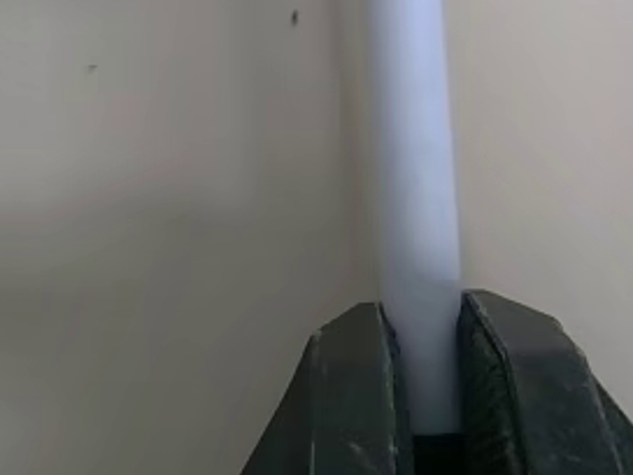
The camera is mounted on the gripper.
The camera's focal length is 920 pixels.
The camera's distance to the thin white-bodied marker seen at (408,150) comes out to 95 mm.
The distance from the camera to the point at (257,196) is 113 mm.
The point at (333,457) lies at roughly 69 mm from the camera.
